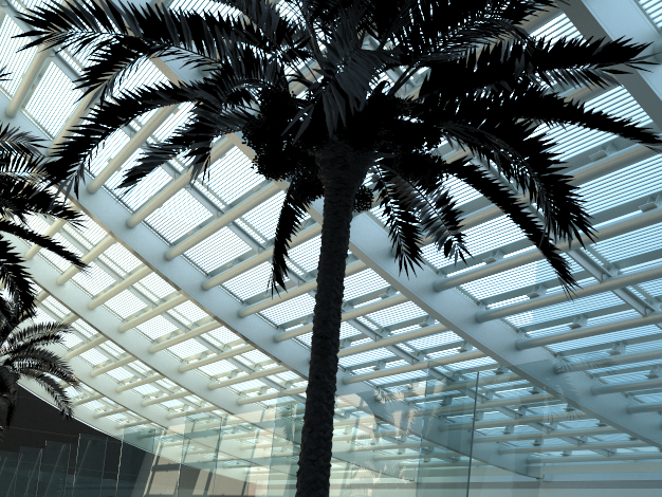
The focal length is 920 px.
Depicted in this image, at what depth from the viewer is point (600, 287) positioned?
1307cm

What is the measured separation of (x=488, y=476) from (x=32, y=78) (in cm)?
1263

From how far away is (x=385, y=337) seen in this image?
706 inches

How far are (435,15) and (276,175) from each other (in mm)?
1889

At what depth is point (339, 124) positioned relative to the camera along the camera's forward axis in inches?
294

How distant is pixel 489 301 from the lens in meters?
15.6

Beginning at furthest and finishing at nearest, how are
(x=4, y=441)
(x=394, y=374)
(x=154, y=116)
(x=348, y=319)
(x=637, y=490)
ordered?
(x=4, y=441), (x=394, y=374), (x=348, y=319), (x=154, y=116), (x=637, y=490)

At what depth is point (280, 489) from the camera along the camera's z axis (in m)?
9.63

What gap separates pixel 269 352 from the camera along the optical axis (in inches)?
797

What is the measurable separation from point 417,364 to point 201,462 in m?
7.10

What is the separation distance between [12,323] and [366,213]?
5564mm

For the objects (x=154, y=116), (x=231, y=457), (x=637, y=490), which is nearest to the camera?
(x=637, y=490)

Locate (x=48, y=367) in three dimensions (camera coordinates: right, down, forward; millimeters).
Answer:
(-7261, 3040, 24041)

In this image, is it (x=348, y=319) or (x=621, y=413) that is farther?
(x=348, y=319)

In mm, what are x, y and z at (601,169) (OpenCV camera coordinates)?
(3148, -902, 11081)

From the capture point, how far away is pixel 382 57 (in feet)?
21.9

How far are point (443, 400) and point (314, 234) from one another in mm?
8389

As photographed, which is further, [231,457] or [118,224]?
[118,224]

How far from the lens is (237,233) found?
17.2 m

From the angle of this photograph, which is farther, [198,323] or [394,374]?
[198,323]

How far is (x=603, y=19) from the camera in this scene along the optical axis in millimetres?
9245

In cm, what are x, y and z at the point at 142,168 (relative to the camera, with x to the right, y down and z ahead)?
(-182, -73, 946)

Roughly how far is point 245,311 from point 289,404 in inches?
391
